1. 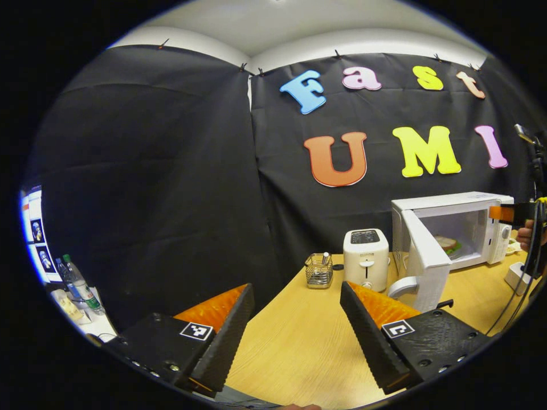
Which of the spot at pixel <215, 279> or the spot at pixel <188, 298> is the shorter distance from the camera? The spot at pixel <188, 298>
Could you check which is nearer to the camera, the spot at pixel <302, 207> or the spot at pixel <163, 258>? The spot at pixel <163, 258>
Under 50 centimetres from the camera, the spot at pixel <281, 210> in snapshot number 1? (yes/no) No
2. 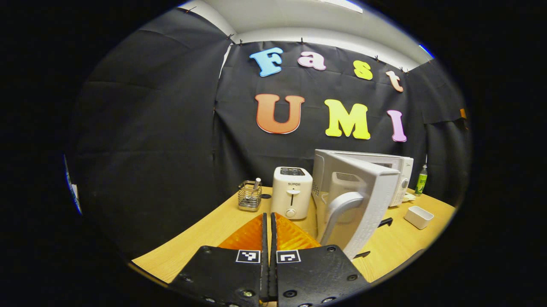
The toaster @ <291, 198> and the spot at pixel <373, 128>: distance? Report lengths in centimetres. Approx. 84.6 centimetres
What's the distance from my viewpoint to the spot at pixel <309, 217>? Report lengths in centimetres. Approx. 41.9 centimetres
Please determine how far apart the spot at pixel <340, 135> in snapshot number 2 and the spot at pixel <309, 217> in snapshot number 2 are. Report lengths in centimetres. Approx. 64.4 centimetres
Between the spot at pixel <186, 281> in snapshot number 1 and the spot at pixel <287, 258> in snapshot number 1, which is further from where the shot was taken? The spot at pixel <287, 258> in snapshot number 1
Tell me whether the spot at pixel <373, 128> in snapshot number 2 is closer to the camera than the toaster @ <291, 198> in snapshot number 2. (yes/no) No
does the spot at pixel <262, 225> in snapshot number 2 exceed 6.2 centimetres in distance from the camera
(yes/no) Yes
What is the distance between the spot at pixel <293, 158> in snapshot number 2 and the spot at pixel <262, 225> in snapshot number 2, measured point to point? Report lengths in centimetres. Approx. 74.5 centimetres
